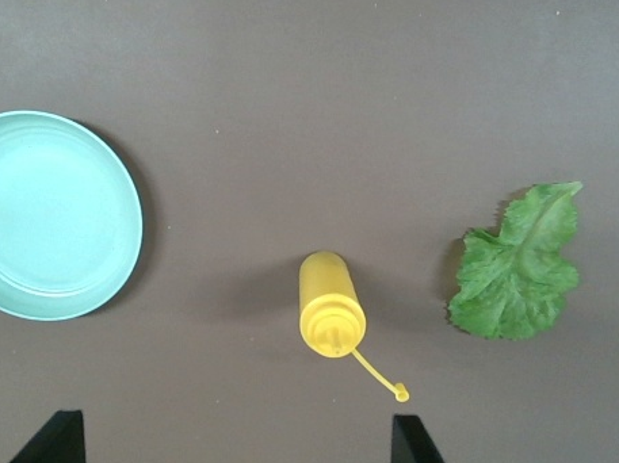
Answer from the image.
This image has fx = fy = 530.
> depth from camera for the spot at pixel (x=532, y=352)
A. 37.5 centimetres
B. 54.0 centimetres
B
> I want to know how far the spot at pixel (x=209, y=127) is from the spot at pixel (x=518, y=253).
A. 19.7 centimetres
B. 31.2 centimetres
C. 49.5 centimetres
B
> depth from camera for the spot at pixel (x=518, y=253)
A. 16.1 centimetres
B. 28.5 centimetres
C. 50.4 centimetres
C
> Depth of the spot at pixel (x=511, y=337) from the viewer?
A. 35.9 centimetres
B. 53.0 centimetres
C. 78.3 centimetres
B
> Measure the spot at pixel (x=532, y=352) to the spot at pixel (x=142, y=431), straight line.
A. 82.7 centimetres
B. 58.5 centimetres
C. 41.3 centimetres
C
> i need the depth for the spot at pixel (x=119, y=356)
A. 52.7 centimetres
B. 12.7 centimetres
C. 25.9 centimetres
A
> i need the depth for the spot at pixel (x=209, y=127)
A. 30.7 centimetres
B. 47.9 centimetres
B
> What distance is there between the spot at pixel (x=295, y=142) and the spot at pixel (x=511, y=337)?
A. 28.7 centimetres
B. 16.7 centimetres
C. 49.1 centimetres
A
